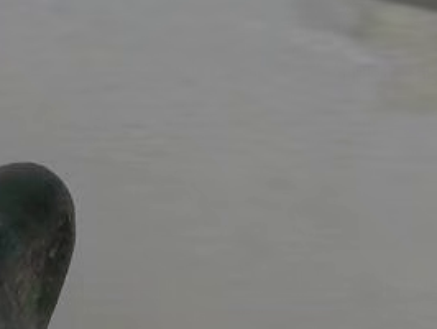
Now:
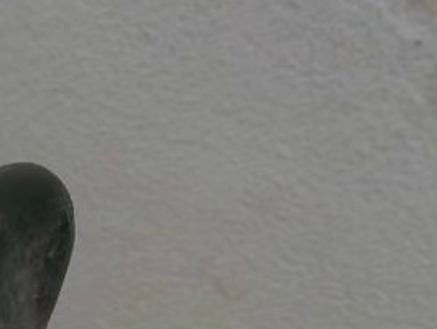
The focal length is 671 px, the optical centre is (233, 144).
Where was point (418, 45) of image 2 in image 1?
[366, 67]
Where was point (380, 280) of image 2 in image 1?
[363, 222]
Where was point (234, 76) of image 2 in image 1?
[249, 102]
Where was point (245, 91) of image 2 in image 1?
[258, 110]
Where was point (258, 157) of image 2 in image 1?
[271, 152]
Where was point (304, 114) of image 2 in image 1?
[299, 120]
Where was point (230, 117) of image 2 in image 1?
[249, 129]
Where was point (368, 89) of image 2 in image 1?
[339, 98]
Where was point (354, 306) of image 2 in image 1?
[348, 244]
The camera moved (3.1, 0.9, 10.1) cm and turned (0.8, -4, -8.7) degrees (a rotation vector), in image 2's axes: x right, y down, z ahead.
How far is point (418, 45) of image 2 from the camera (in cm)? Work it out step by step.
Match in image 1: (366, 67)
Lens distortion: small
With the camera's turn undone = (366, 67) rotated by (-0.8, 4, 8.7) degrees = (425, 100)
Disparity in y = 100 - 45 = 55 px
Pixels from centre = 100 - 144 = -44 px
Depth = (focal length * move down - pixels from centre * move ahead) / disparity = (671 * 0.9 - (-44) * 10.1) / 55 = (603.9 - (-444.4)) / 55 = 1048.3 / 55 = 19.1 cm
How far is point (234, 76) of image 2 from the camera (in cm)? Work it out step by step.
Match in image 1: (249, 102)
Lens distortion: small
With the camera's turn undone = (249, 102) rotated by (-0.8, 4, 8.7) degrees = (301, 118)
Disparity in x = 301 - 234 = 67 px
Pixels from centre = 301 - 233 = 68 px
Depth = (focal length * move right - pixels from centre * move ahead) / disparity = (671 * 3.1 - 68 * 10.1) / 67 = (2080.1 - 686.8) / 67 = 1393.3 / 67 = 20.8 cm
